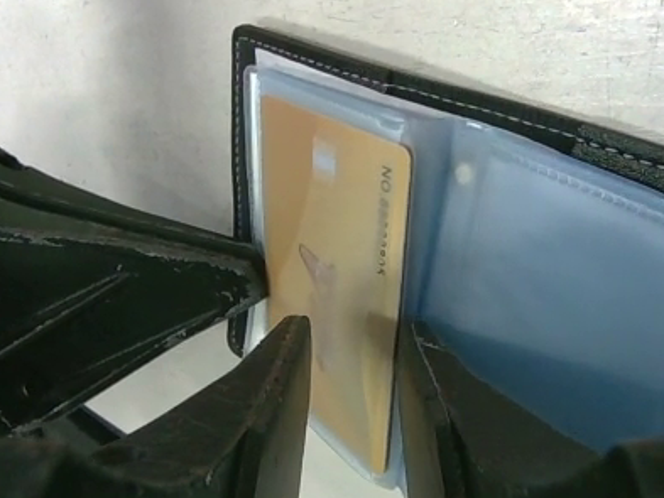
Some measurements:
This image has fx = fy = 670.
The point at 283,53 sits seven inches from the camera.
The depth of the point at 345,120 exceeds that of the point at 500,414 by two inches.
From the lens, the point at 262,265 is about seven inches away.
The camera's distance to the point at 225,46 comes out to eight inches.
In camera coordinates, the point at 208,313 has a depth of seven inches.
